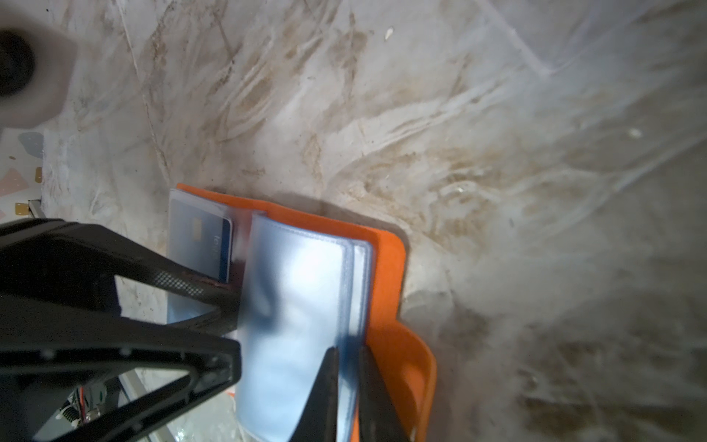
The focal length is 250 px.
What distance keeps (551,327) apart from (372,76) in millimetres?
95

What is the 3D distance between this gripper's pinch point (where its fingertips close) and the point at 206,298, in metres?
0.068

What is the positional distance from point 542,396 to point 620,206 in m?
0.052

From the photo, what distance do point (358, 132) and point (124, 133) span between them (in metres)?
0.230

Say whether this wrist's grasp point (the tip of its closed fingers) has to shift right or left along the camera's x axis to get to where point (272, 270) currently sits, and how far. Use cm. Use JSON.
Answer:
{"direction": "left", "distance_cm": 3.1}

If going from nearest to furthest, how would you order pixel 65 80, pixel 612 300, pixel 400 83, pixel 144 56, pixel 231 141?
pixel 612 300 < pixel 400 83 < pixel 231 141 < pixel 144 56 < pixel 65 80

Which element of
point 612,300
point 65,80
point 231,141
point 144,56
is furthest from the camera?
point 65,80

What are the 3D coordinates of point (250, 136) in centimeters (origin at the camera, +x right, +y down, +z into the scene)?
(-5.2, -4.0, 13.0)

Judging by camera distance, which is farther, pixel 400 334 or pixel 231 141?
pixel 231 141

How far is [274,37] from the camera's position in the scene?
119mm

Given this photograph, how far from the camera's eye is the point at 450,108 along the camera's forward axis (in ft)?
0.263

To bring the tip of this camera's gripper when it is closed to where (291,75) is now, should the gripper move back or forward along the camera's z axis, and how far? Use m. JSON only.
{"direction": "forward", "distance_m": 0.020}

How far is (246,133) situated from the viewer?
132mm

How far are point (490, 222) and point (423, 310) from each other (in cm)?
3.5

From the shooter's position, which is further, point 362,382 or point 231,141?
point 231,141

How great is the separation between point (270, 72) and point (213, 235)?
0.081 m

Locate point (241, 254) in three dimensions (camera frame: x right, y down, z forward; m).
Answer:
(-0.052, 0.016, 0.120)

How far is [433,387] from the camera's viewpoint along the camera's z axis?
8.5 cm

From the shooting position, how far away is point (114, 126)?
0.730ft

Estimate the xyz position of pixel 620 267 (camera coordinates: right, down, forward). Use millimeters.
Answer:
(68, 11, 62)

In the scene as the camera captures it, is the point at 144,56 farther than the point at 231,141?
Yes

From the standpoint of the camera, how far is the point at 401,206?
3.53 inches

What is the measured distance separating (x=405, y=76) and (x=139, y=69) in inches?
8.75

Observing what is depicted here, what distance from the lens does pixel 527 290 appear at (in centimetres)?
7.1

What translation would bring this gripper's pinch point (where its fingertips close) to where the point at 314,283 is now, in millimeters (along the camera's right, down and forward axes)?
(-12, -27, 3)

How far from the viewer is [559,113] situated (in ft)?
0.219

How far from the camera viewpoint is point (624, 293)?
0.202 ft
